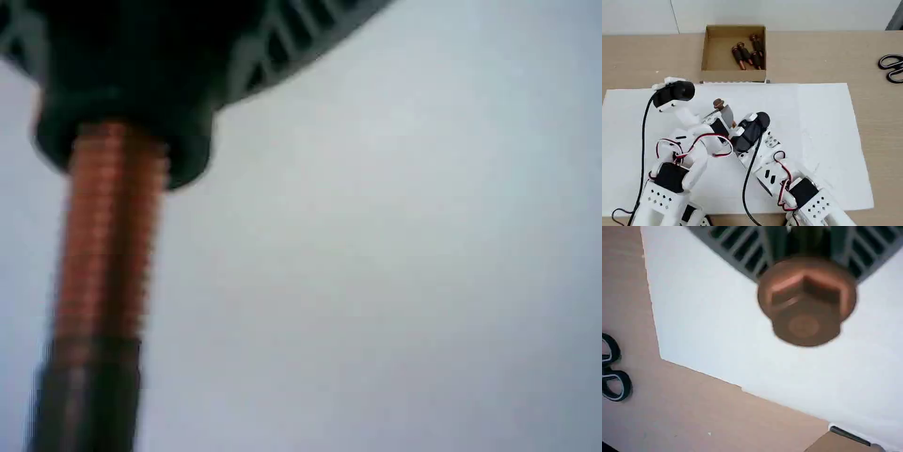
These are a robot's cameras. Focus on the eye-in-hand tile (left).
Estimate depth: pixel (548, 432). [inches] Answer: 7.9
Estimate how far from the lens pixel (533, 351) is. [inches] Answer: 8.8
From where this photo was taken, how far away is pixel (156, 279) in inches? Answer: 9.4
